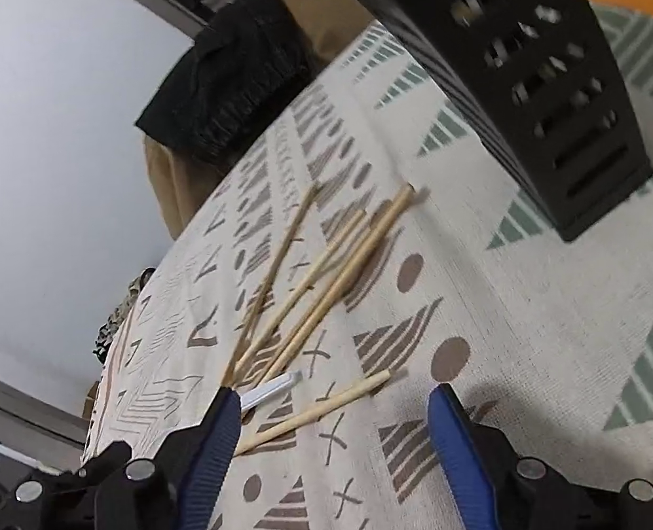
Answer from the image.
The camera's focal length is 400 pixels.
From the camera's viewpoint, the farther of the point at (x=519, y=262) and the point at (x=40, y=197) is the point at (x=40, y=197).
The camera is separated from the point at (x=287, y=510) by 15.5 cm.
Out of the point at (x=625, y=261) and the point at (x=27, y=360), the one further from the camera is the point at (x=27, y=360).
